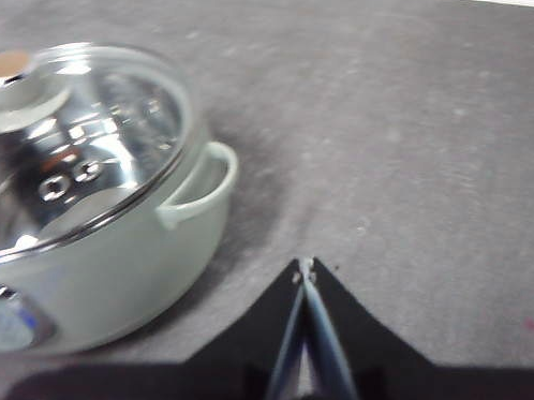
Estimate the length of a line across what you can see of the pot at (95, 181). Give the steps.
Physical span: about 25.6 cm
Edges: (95, 44), (95, 344)
Span in pixels = 344 - 44 = 300 px
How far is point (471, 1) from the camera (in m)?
0.740
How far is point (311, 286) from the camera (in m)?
0.111
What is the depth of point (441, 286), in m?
0.402
